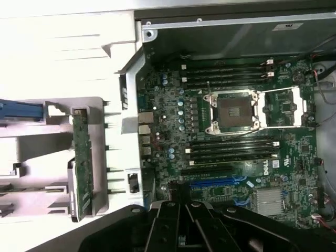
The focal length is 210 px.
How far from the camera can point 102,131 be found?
36.4cm

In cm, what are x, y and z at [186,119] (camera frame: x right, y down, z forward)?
(3.2, -1.5, 35.1)

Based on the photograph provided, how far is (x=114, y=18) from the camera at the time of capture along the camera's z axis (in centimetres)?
19.8

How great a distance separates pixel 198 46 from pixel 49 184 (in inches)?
13.40

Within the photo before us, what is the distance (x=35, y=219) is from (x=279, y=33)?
0.489m

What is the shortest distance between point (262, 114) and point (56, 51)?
14.67 inches

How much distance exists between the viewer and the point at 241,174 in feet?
1.167

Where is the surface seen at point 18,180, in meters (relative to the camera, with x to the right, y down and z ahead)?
(-0.265, 0.093, 0.363)

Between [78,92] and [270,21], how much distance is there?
31.0 cm

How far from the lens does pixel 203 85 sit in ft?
1.147

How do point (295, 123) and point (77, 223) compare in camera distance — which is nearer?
point (295, 123)

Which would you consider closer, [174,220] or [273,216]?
[174,220]

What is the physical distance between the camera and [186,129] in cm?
35.2

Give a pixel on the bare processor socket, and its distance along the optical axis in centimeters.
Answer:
(234, 110), 35.1 centimeters

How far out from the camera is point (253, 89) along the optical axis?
35.0 cm

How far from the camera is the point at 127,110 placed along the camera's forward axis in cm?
21.7

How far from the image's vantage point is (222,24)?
0.665 feet

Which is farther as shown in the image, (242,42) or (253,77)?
(253,77)
